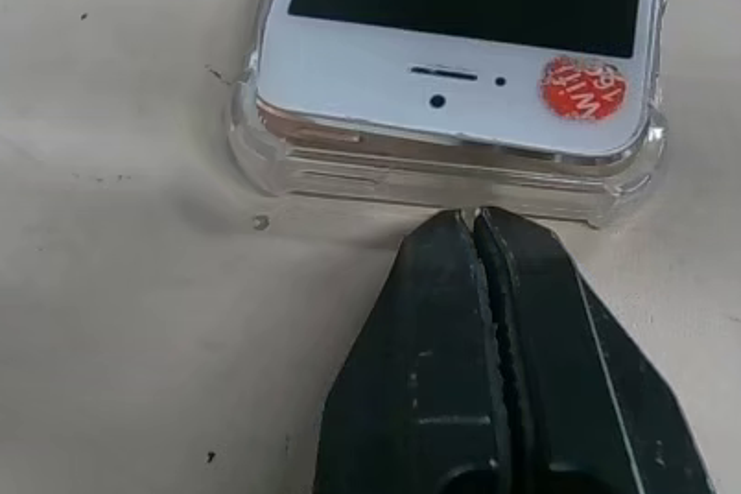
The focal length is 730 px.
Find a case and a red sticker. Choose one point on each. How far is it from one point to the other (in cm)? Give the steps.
Case: pixel (286, 153), depth ≈ 10.2 cm
Red sticker: pixel (581, 89), depth ≈ 10.1 cm
Gap in the image plane ≈ 4.2 cm
Depth gap = 10.2 - 10.1 = 0.1 cm
Straight-line distance = √(gap in the image plane² + depth gap²) = √(4.2² + 0.1²) = 4.2 cm
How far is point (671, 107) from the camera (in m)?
0.114
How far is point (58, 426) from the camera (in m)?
0.088
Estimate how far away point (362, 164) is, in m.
0.102
